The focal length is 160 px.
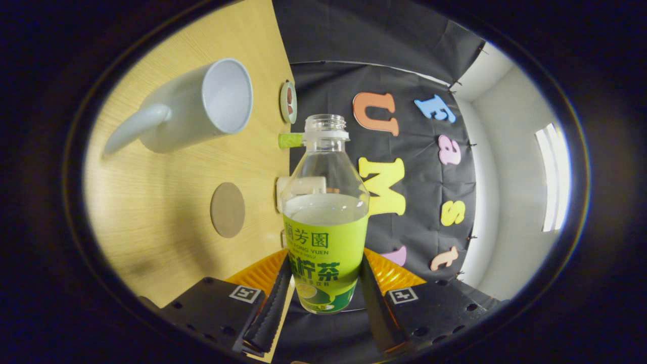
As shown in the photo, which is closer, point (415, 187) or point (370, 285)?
point (370, 285)

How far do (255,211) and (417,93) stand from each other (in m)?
1.309

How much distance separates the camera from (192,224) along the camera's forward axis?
0.152 meters

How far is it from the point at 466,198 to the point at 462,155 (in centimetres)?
38.3

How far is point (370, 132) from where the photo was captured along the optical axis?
845 millimetres

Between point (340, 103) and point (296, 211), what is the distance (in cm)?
91.4

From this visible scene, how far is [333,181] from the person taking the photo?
9.7 cm

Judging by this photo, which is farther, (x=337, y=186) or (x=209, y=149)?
(x=209, y=149)

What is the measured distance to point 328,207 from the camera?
0.301ft

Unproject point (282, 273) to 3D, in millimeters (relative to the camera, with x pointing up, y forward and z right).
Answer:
(-70, 93, -31)

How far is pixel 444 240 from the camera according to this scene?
0.868 meters

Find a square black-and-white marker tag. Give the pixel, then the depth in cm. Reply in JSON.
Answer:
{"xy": [248, 293], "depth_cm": 5.7}

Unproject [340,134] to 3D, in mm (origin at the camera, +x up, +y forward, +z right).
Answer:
(38, 101, 8)

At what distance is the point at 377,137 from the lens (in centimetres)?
85.2

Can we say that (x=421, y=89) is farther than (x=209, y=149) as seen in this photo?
Yes

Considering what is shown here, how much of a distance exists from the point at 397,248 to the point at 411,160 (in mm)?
611

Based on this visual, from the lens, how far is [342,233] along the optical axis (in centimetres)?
9.1

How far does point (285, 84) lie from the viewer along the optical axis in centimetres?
57.7
